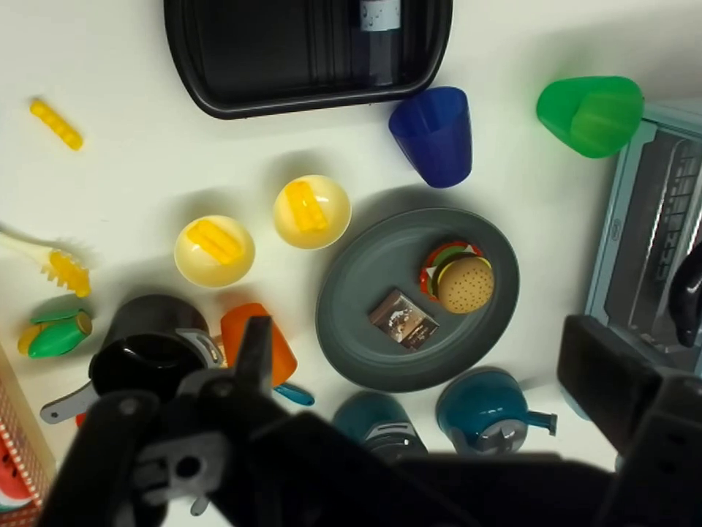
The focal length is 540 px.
### hey which is further back, the black pot at pixel (156, 319) or the point at (509, 209)
Answer in a sentence.
I'd go with the point at (509, 209).

### Need depth of the gray plate at pixel (381, 255) from the camera. Measure in inches. Tell me briefly.
Around 24.7 inches.

### From this vantage point, how far off is the cream bowl at pixel (198, 270) in inches? Answer in a sentence.
The cream bowl at pixel (198, 270) sits about 22.0 inches away.

### Say the depth of the point at (143, 192). Measure in inches. Tell me briefly.
Estimated at 20.8 inches.

### Based on this photo, what's the distance between the cream bowl at pixel (198, 270) and the black pot at pixel (156, 319) in inches? Tell me briefly.
Straight line: 2.7 inches.

### camera to the point at (687, 85) distance pls
Measure in inches. Tell me briefly.
Maybe 25.0 inches.

